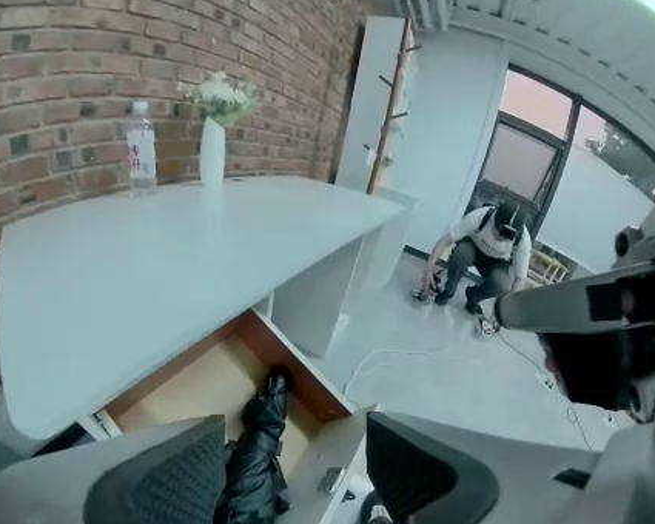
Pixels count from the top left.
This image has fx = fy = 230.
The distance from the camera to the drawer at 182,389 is 29.2 cm.
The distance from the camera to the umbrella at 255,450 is 25.1 cm.
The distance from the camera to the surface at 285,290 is 102.9 cm.
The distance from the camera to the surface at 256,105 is 85.5 cm.
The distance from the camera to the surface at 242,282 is 22.3 cm.
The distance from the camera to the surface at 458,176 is 247.9 cm.
